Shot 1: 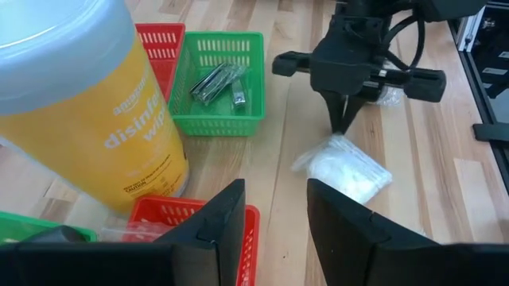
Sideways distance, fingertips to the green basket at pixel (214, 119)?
left by 5.7cm
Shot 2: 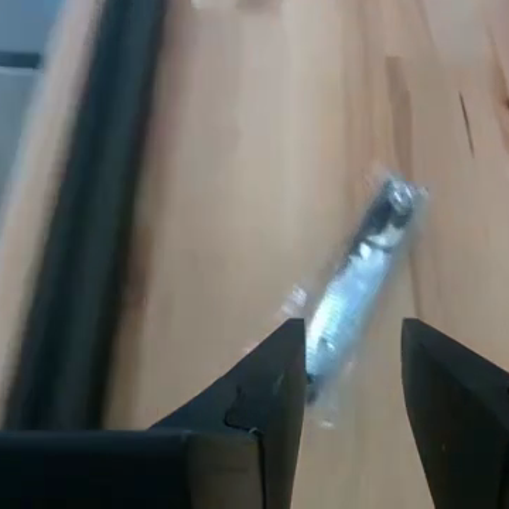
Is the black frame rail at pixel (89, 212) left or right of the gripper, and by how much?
left by 8.2cm
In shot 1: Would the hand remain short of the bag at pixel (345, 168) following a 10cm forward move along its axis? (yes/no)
yes
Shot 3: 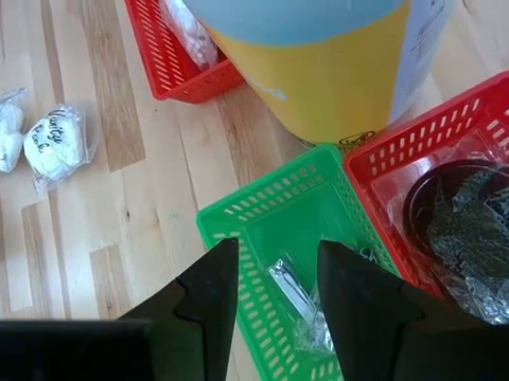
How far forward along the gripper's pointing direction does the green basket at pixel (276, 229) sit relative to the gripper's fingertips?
16.5cm
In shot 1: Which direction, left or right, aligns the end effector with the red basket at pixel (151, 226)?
left
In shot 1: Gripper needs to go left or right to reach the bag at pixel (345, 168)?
right
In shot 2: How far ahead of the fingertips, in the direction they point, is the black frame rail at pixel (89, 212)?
4.3cm
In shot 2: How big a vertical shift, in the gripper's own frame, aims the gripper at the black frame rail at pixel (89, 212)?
up by 2.0cm
